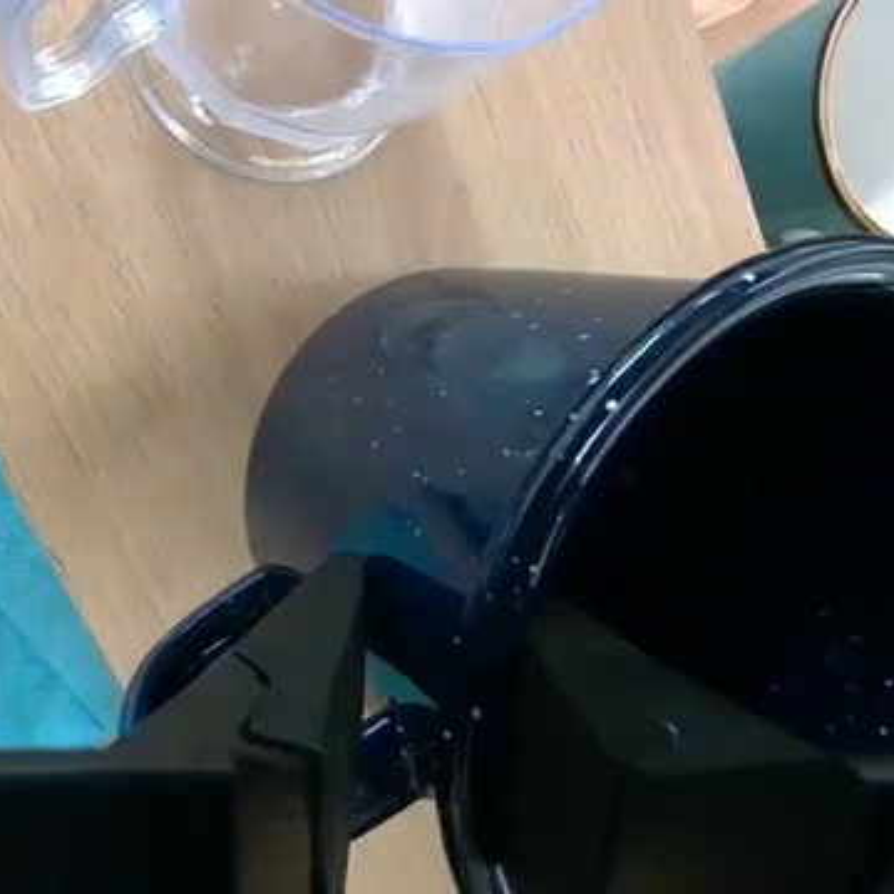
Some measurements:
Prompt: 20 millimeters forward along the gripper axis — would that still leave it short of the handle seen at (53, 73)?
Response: yep

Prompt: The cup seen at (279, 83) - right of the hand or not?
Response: nope

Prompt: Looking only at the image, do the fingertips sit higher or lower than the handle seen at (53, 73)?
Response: lower

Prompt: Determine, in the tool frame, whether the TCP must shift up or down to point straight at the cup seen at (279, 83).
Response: up

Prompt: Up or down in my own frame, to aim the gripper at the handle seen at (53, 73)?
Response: up

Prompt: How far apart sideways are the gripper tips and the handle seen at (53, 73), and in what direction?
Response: left: 55 millimeters

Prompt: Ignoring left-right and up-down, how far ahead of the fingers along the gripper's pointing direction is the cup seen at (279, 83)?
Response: ~88 millimeters

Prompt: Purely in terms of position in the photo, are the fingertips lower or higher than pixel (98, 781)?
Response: higher

